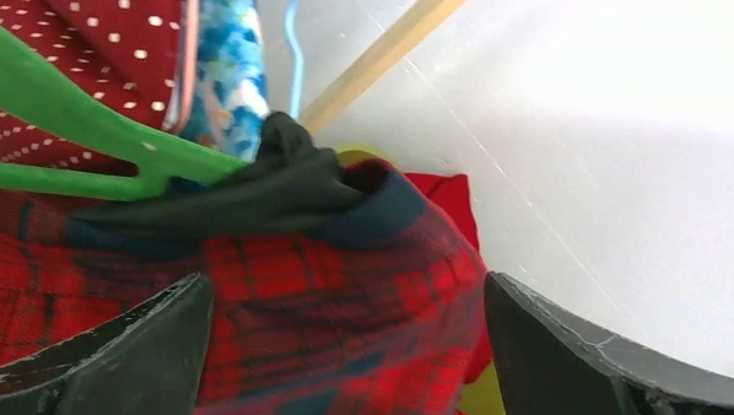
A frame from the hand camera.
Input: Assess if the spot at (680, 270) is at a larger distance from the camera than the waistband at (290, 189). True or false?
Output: True
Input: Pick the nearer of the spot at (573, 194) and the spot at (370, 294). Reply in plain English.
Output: The spot at (370, 294) is nearer the lens.
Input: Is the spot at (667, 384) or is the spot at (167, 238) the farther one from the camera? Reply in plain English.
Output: The spot at (167, 238) is the farther one.
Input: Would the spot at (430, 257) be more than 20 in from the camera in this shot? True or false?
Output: False
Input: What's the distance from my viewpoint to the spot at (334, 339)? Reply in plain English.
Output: About 6.8 in.
